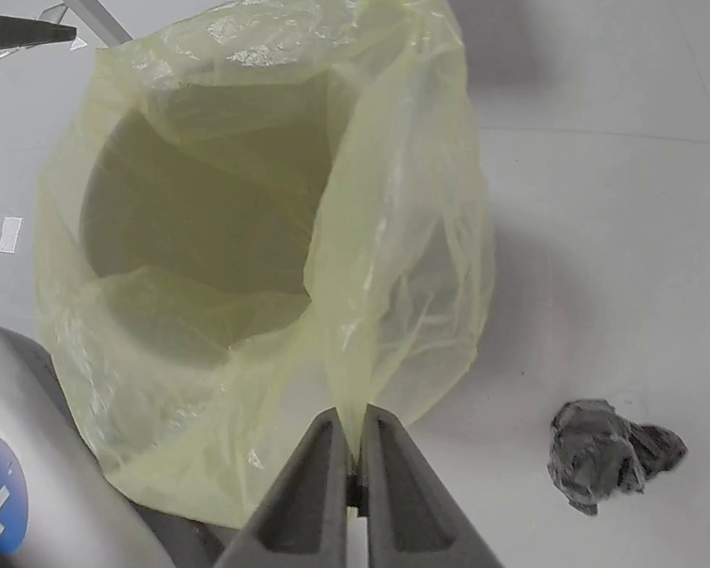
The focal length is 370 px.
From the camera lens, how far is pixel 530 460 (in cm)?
37.8

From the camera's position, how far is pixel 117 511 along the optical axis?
0.739 feet

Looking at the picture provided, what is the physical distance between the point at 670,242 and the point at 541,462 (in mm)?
299

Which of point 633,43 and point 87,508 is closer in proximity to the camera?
point 87,508

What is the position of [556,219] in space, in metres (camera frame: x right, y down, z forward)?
(0.236, -0.070, 0.398)

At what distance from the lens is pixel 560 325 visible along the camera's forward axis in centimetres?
38.7

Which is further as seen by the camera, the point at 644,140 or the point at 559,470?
the point at 644,140

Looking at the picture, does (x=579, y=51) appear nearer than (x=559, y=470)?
No

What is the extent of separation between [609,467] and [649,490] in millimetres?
228

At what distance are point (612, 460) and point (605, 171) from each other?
334 millimetres

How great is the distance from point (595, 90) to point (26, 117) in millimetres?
1071

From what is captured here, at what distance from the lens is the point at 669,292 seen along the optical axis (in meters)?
0.365

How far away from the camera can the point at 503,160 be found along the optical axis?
41.5 centimetres

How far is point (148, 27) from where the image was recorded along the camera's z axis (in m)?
0.556

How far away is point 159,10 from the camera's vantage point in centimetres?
55.7

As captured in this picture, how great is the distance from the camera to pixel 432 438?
39.9cm

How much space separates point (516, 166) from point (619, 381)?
280 millimetres

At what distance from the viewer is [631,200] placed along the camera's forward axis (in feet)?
1.256

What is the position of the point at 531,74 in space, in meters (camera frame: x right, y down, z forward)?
(0.242, -0.273, 0.419)

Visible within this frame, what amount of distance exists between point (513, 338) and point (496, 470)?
147 millimetres

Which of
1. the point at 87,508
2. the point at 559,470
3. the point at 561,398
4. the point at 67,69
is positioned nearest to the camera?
the point at 87,508

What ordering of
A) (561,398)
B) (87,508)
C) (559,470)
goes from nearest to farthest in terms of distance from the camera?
(87,508) < (559,470) < (561,398)

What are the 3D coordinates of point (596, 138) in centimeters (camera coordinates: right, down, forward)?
(31.0, -17.3, 39.7)
